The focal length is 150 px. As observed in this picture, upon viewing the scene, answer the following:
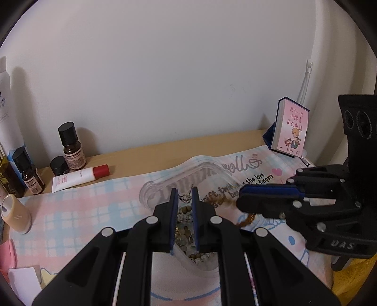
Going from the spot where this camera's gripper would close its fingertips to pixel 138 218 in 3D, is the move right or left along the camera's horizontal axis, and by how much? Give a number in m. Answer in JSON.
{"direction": "left", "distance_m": 0.062}

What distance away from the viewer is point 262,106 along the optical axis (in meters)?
0.422

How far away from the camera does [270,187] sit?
10.3cm

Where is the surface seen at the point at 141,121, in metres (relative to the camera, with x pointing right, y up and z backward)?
(-0.089, 0.072, -0.273)

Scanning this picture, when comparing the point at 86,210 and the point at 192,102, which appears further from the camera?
the point at 192,102

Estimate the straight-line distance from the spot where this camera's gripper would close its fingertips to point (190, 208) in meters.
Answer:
0.063

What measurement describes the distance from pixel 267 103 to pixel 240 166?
307 mm

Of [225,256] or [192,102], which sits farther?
[192,102]

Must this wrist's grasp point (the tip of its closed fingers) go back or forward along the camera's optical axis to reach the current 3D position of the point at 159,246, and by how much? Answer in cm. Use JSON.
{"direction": "back", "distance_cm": 6.3}

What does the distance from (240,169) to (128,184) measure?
211 millimetres

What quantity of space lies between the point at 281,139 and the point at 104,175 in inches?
16.36

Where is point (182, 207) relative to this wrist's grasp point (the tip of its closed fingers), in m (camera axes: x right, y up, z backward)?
(-0.005, -0.033, -0.058)

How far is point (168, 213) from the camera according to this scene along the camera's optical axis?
0.293 ft

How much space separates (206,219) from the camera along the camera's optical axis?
8.2cm

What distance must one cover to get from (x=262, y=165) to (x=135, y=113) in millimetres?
298

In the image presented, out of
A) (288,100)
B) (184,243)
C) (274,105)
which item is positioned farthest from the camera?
(274,105)

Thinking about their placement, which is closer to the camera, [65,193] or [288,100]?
[65,193]

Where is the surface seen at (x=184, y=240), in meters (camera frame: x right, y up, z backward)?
(-0.001, -0.100, -0.155)

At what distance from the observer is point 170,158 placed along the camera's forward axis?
27.5cm

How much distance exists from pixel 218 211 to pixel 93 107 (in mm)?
267

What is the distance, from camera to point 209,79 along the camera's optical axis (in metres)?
0.282

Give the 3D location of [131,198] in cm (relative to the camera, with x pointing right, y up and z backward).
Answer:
(-7.8, -5.8, -19.0)

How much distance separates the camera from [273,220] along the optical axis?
192mm

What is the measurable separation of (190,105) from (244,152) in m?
0.168

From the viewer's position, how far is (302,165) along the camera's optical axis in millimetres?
343

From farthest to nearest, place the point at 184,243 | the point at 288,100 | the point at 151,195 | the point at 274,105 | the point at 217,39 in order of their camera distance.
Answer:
the point at 274,105, the point at 288,100, the point at 217,39, the point at 151,195, the point at 184,243

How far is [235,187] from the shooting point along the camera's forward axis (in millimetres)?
230
